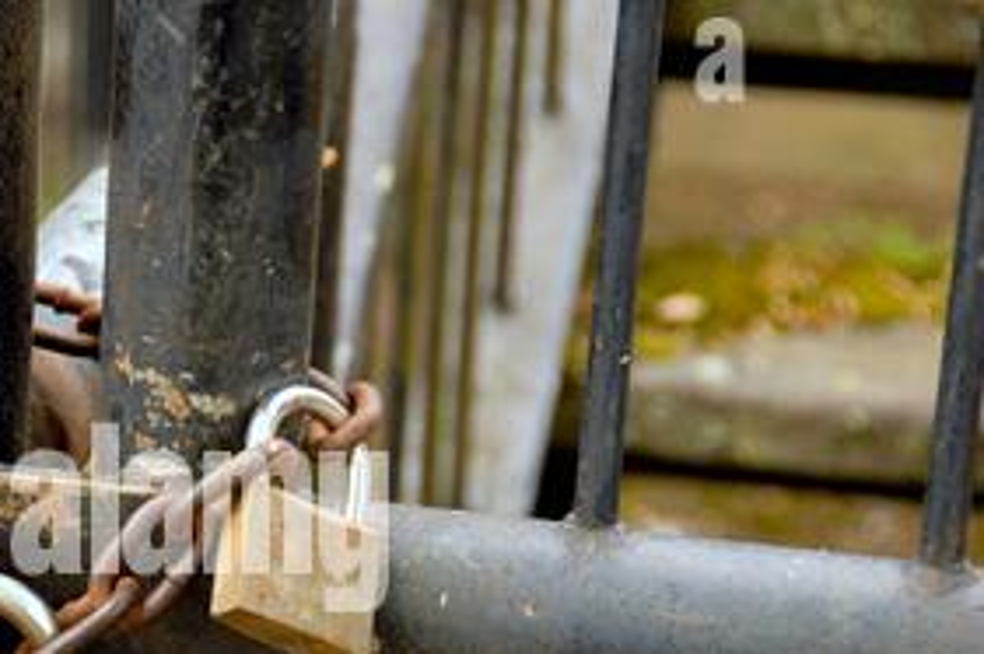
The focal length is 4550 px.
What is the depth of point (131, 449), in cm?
104.6
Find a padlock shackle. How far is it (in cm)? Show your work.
Location: (327, 414)
Opposite edges: (274, 393), (372, 494)
Apparent size = √((372 - 274)² + (494 - 393)²) = 141 px
Real size ≈ 3.2 cm
Distance from the camera = focal length × real size / apparent size = 4550 × 3.2 / 141 = 103.3 cm
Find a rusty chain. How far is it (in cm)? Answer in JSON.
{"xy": [113, 571], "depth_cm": 101.1}
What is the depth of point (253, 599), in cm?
99.0
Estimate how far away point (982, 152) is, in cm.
103.1
